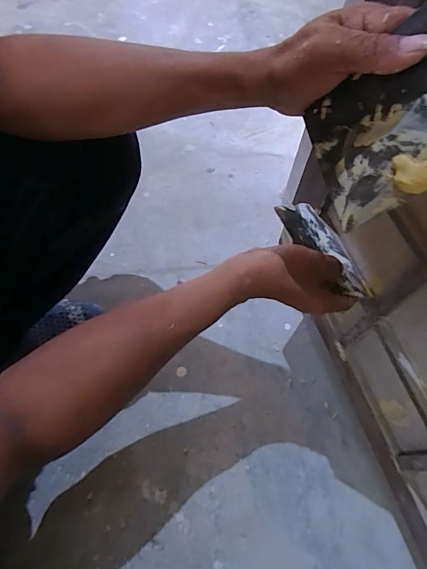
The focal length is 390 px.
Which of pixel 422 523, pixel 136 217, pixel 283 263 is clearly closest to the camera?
pixel 283 263

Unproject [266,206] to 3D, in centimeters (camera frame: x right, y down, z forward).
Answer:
(11.1, -16.9, 76.4)

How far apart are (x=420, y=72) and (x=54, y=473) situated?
2.079 ft

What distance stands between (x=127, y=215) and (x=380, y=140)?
0.585 meters

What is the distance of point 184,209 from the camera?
764 millimetres

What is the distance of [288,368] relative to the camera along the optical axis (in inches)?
26.07

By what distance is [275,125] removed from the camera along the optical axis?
2.740 ft

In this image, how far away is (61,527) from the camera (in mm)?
591

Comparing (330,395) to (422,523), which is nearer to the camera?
(422,523)

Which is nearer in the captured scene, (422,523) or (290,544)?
(422,523)

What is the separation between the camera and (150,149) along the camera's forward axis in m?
0.806

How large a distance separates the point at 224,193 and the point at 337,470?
496 mm

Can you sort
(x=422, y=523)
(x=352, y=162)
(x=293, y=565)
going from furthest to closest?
(x=293, y=565), (x=422, y=523), (x=352, y=162)

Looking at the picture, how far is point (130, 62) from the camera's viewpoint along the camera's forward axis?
0.932 feet

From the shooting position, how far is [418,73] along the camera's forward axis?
208 mm

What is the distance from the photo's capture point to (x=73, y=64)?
0.966 feet

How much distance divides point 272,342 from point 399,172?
467 millimetres

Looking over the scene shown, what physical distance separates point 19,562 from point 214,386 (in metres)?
0.292

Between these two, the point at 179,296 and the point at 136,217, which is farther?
the point at 136,217

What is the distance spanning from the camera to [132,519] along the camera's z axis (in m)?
0.597

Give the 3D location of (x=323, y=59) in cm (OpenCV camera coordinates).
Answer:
(6.9, -14.1, 21.1)

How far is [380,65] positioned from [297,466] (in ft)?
1.813

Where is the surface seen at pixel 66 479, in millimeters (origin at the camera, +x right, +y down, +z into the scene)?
(-184, 235, 607)
